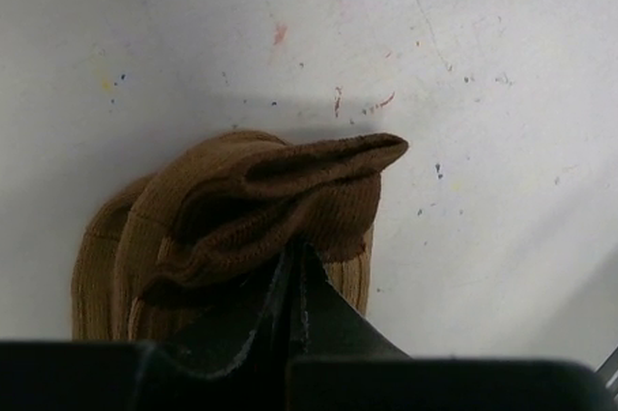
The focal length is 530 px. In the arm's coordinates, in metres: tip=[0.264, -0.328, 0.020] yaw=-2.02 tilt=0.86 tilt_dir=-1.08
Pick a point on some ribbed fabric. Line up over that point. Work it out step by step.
Ribbed fabric: at (198, 223)
Going straight down, the gripper lands at: (277, 241)
Gap right in the image ≈ -0.031 m
Gap up in the image ≈ 0.014 m
Image right, in the arm's axes = (cos(yaw), sin(yaw)) = (cos(-2.02), sin(-2.02)) = (-0.434, -0.901)
Image up, in the arm's axes = (-sin(yaw), cos(yaw)) = (0.901, -0.434)
Move = gap right · image right + gap up · image up = -0.031 · (-0.434, -0.901) + 0.014 · (0.901, -0.434) = (0.026, 0.022) m
Target = tip + move = (0.264, -0.328) + (0.026, 0.022) = (0.290, -0.306) m
Length of the move = √(0.026² + 0.022²) = 0.034 m
Already lined up (within 0.02 m)? 0.034 ≥ 0.02, so no
